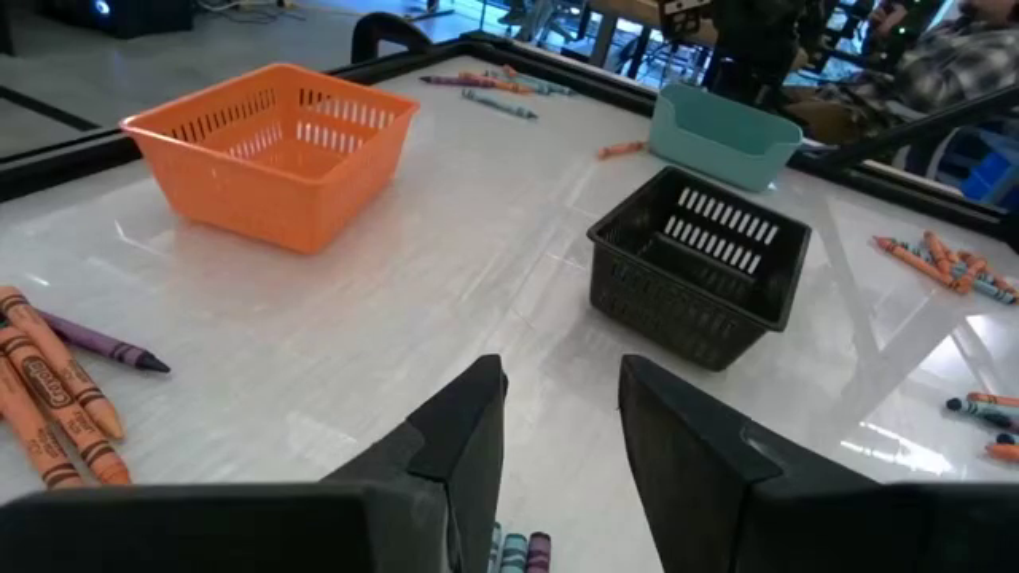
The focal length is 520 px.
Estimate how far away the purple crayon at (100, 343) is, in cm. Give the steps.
Real size ≈ 5.5 cm
Edge pixels: (50, 325), (169, 370)
Size in the image = √((169 - 50)² + (370 - 325)²) = 127 px
Distance = focal length · real size / size in the image = 520 · 5.5 / 127 = 22.5 cm
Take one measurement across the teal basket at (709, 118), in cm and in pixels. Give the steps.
Real size ≈ 14.4 cm
Edge pixels: (653, 114), (787, 161)
Size in the image = √((787 - 653)² + (161 - 114)²) = 142 px
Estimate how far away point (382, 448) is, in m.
0.067
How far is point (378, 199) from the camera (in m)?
0.375
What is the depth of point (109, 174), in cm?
33.2
